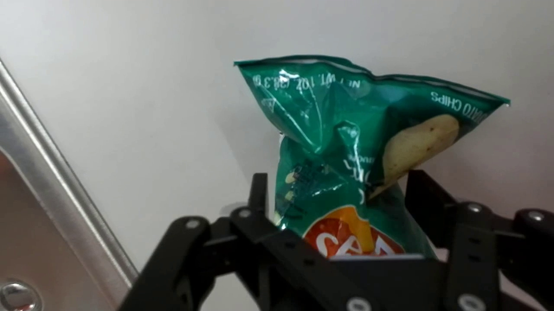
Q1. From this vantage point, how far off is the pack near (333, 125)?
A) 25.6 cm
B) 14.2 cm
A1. B) 14.2 cm

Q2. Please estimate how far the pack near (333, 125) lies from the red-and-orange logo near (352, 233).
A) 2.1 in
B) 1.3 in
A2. A) 2.1 in

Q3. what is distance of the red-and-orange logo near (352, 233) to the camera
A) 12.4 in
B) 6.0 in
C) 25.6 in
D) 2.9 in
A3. B) 6.0 in

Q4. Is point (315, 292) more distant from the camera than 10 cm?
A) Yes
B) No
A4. B) No

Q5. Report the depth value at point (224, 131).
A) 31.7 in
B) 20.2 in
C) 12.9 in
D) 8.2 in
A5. D) 8.2 in

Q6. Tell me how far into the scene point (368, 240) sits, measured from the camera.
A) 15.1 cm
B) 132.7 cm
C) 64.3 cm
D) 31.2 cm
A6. A) 15.1 cm

